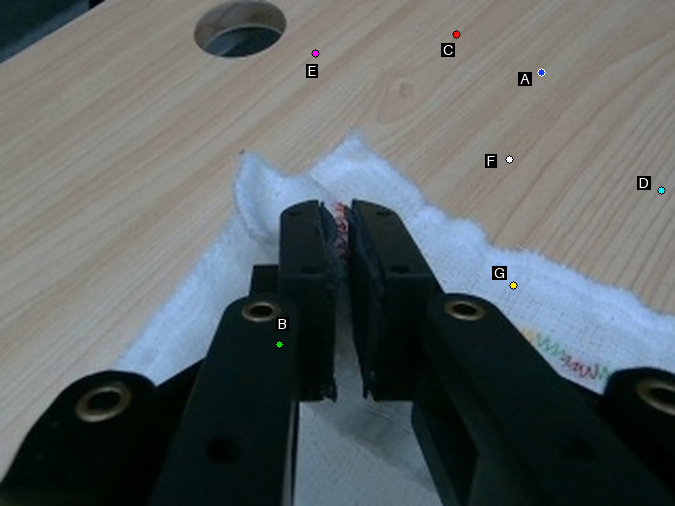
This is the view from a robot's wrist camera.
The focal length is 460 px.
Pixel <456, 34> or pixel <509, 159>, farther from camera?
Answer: Pixel <456, 34>
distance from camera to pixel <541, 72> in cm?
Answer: 21.7 centimeters
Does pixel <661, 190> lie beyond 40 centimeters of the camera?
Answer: No
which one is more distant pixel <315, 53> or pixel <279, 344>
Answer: Pixel <315, 53>
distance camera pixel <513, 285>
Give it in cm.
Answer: 16.4 centimeters
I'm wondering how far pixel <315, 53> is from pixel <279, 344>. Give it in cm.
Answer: 19.4 centimeters
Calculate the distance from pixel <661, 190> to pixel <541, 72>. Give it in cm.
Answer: 7.4 centimeters
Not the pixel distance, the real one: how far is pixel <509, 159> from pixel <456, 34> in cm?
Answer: 8.1 centimeters
